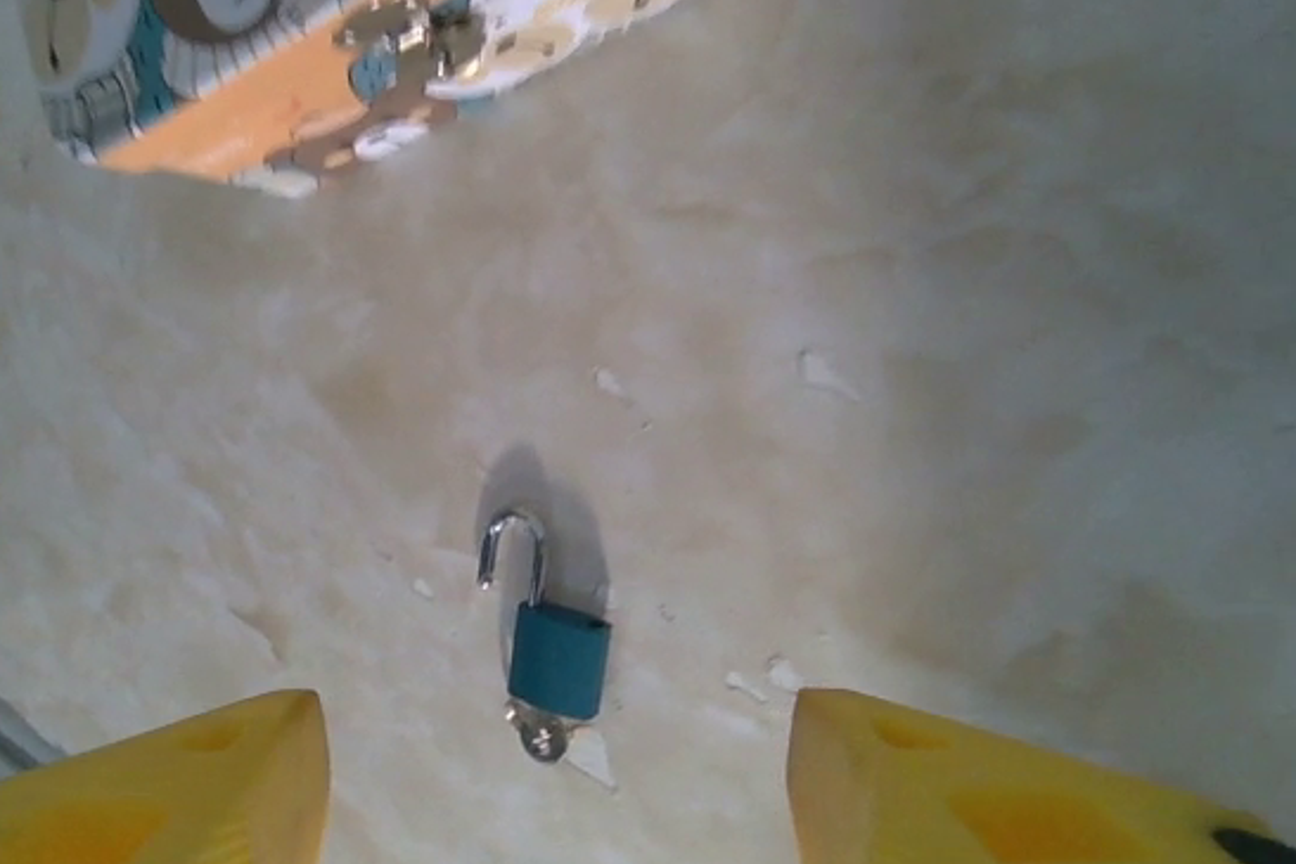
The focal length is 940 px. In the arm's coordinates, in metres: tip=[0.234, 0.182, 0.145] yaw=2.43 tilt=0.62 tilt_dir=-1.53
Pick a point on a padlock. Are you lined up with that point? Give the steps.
Padlock: pixel (557, 654)
Spot straight below the gripper: (812, 528)
Gap right in the picture ≈ -0.060 m
Gap up in the picture ≈ -0.035 m
Picture right, in the arm's axes = (cos(yaw), sin(yaw)) = (cos(2.43), sin(2.43)) = (-0.757, 0.653)
Picture up, in the arm's axes = (-sin(yaw), cos(yaw)) = (-0.653, -0.757)
Move = gap right · picture right + gap up · picture up = -0.060 · (-0.757, 0.653) + (-0.035) · (-0.653, -0.757) = (0.068, -0.013) m
Goal = tip + move = (0.234, 0.182) + (0.068, -0.013) = (0.302, 0.169) m
Length of the move = √(0.068² + (-0.013)²) = 0.069 m
Lined up (within 0.02 m)? 0.069 ≥ 0.02, so no
